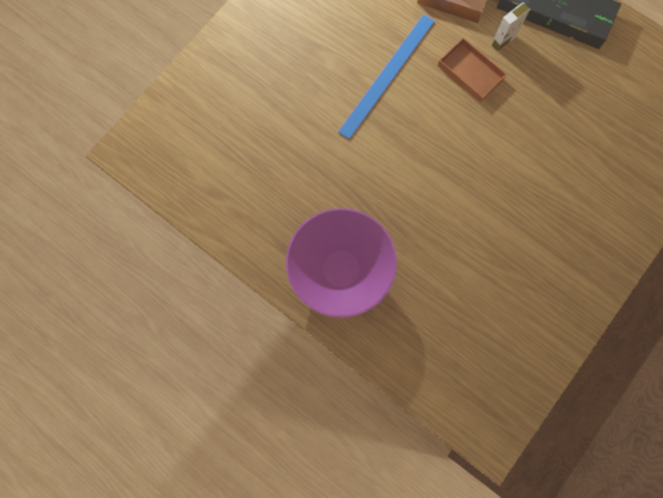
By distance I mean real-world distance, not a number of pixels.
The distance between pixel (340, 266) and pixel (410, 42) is 16.5 inches.
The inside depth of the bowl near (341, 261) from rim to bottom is 2.4 inches.
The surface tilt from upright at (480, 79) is 90 degrees.
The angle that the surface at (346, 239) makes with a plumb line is 41 degrees.
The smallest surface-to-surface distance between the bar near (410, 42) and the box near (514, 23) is 4.3 inches.
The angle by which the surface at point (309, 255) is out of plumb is 41 degrees.
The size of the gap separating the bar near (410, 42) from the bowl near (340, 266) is 6.0 inches.
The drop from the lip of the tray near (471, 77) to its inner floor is 0.6 inches.
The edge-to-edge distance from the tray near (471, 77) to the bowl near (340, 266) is 11.7 inches.
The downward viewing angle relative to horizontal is 78 degrees.
